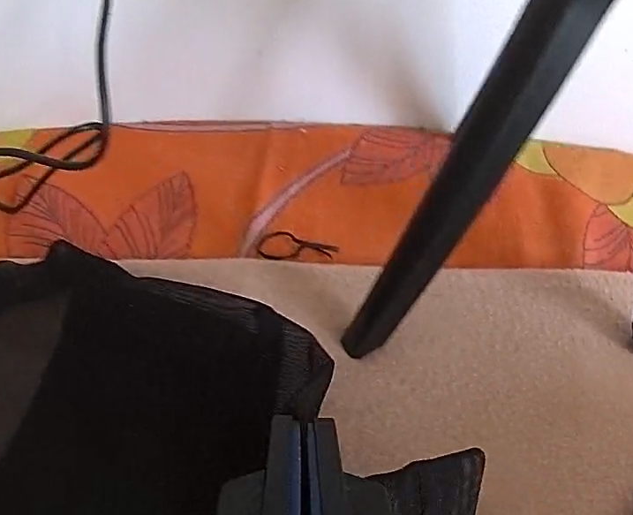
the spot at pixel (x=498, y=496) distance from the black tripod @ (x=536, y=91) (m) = 0.13
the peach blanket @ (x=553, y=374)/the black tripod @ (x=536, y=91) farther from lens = peach blanket
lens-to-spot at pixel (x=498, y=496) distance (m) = 0.17
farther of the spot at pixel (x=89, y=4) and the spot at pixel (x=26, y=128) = spot at pixel (x=26, y=128)
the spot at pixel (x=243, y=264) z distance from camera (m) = 0.22
